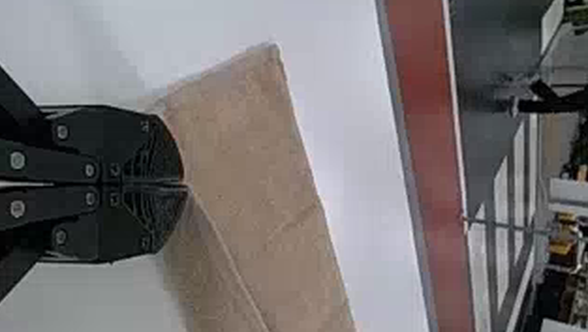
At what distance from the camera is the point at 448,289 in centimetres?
358.9

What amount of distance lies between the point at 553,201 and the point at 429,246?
17.159 ft

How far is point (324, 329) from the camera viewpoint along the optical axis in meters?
0.563

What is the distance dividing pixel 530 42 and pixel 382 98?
5868 millimetres

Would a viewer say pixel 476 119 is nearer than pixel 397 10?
No

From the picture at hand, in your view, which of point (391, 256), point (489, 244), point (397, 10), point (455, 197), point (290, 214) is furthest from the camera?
point (489, 244)

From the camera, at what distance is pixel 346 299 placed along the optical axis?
603mm

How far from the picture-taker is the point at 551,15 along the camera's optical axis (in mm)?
6335

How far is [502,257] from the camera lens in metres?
5.311

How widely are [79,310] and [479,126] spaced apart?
4051 millimetres

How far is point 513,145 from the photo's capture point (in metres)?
5.122

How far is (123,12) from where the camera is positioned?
346 millimetres

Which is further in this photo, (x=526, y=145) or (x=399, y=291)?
(x=526, y=145)

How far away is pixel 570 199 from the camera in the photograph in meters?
6.761

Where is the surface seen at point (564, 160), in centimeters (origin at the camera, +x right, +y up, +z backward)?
(649.3, 14.1, -930.2)

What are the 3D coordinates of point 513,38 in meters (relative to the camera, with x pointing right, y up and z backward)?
(2.553, 1.485, -4.601)

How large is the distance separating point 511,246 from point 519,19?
3189mm

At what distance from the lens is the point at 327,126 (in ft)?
1.812

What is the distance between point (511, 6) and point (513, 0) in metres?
0.130

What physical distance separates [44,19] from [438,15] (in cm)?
293.5

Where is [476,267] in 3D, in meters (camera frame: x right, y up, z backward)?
(2.007, -1.117, -4.297)

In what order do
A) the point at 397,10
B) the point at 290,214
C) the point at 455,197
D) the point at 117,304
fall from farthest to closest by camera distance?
the point at 455,197
the point at 397,10
the point at 290,214
the point at 117,304

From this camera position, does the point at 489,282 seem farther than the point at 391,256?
Yes
